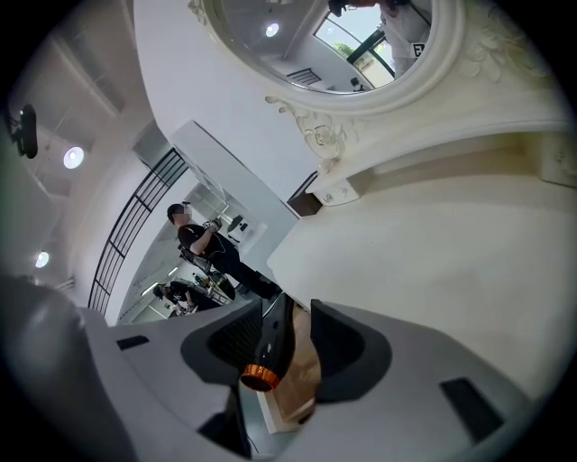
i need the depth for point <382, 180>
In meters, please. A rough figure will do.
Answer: Roughly 0.30 m from the viewpoint.
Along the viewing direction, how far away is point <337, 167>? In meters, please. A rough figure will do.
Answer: About 0.37 m.
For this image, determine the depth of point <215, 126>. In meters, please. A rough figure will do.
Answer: About 0.73 m from the camera.
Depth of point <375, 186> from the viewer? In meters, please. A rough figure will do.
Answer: Roughly 0.32 m from the viewpoint.
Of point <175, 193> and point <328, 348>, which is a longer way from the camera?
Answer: Point <175, 193> is the farther one.
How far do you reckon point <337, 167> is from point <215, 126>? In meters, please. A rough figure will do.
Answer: About 0.91 m, straight-line.
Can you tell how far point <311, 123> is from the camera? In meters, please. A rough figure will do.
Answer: The camera is 0.34 m from point <311, 123>.
